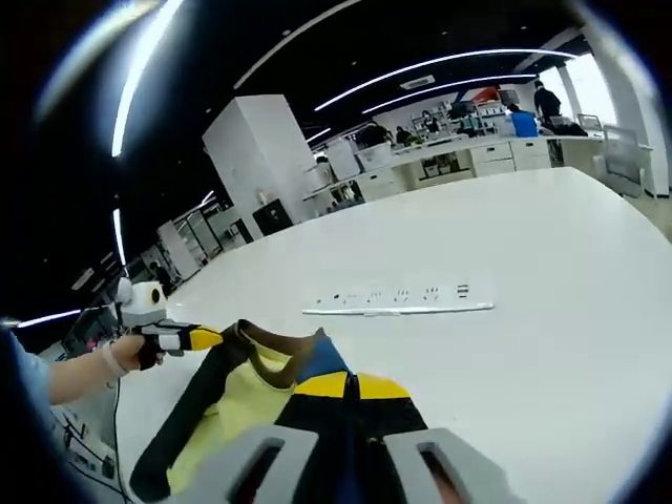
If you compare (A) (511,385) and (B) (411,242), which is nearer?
(A) (511,385)

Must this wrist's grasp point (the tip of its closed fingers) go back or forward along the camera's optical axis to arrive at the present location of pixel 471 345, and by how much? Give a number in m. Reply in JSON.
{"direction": "forward", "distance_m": 0.055}

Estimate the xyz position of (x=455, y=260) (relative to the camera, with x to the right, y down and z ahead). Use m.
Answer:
(0.164, -0.010, 0.310)

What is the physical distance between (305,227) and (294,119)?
273.6cm

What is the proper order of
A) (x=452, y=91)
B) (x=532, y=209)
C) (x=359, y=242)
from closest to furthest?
(x=532, y=209), (x=359, y=242), (x=452, y=91)

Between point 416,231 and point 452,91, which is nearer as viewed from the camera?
point 416,231

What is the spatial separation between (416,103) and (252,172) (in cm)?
495.4

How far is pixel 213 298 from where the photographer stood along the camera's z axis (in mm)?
660

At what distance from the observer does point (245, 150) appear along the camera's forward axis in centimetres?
226.7

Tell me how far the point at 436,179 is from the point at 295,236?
373.5 centimetres

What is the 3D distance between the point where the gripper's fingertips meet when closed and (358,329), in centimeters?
15.1

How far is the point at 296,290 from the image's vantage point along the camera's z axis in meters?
0.451

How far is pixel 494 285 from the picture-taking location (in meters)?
0.233

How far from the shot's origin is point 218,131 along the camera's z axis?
225.0cm

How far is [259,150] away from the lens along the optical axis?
7.221 feet

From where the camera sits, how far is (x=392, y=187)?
6.563 feet

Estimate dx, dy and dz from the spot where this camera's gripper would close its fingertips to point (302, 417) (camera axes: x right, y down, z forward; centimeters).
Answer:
(-2.7, -0.3, -6.5)

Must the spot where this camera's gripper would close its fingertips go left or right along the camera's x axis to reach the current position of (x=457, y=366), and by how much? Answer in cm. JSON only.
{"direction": "right", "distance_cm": 9.0}

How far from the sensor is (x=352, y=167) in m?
2.100

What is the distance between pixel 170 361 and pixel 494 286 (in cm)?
69.5

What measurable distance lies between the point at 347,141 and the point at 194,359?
7.245 feet

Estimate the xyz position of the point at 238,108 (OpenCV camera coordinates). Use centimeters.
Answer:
(-135.1, -197.9, 197.1)

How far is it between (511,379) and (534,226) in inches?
11.60

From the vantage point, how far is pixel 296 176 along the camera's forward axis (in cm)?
264.4

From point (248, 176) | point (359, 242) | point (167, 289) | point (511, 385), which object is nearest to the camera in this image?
point (511, 385)

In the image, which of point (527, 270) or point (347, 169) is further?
point (347, 169)

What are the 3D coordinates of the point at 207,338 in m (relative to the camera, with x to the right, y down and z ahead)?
(-0.181, 0.091, 0.233)
